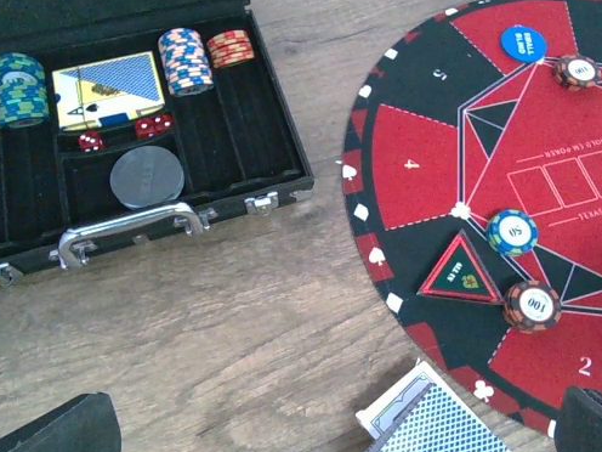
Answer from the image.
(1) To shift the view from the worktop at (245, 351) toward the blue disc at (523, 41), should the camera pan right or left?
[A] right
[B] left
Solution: A
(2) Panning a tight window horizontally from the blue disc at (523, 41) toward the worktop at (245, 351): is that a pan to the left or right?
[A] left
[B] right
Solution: A
